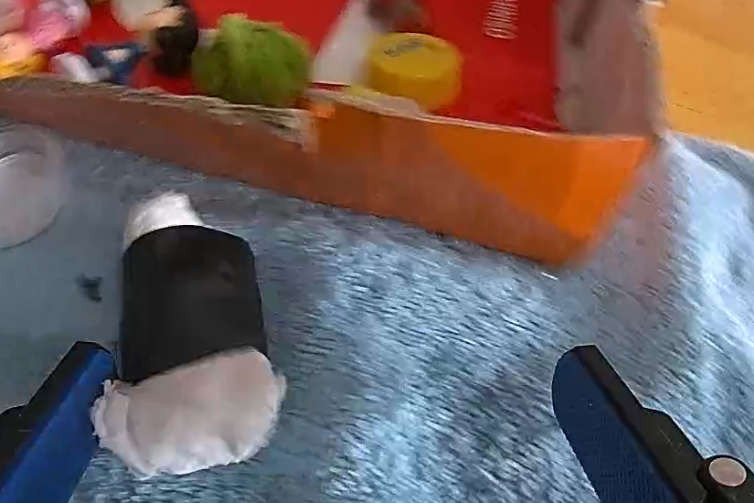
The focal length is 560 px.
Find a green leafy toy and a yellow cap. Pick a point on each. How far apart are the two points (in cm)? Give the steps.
Green leafy toy: at (252, 61), depth: about 16.6 cm
Yellow cap: at (419, 69), depth: about 18.4 cm
Gap in the image plane: about 5.4 cm
Depth gap = 18.4 - 16.6 = 1.8 cm
Total distance = sqrt(gap in the image plane^2 + depth gap^2) = sqrt(5.4^2 + 1.8^2) = 5.7 cm
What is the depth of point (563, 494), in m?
0.11
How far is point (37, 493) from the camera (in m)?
0.07
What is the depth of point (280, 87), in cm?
17.1
